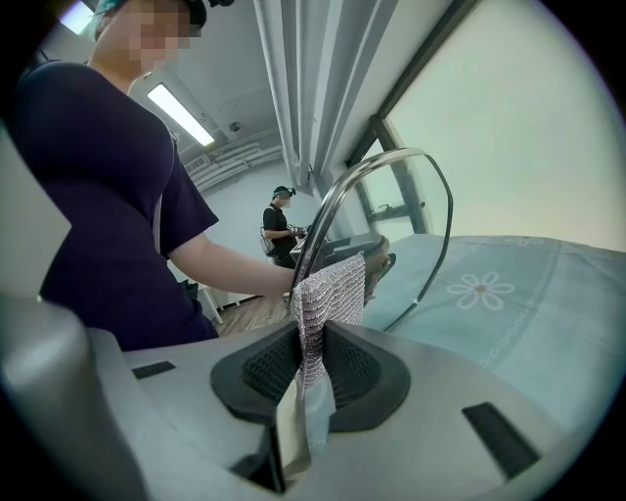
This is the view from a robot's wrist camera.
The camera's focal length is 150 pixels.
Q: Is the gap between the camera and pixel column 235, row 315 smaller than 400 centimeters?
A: Yes
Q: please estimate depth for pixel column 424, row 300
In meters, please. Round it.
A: 0.29 meters
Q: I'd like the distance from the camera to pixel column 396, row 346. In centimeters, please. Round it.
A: 6 centimeters
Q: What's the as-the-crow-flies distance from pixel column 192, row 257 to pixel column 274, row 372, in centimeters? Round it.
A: 28 centimeters
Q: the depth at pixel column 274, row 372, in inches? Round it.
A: 3 inches
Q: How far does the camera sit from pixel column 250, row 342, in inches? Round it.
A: 3 inches
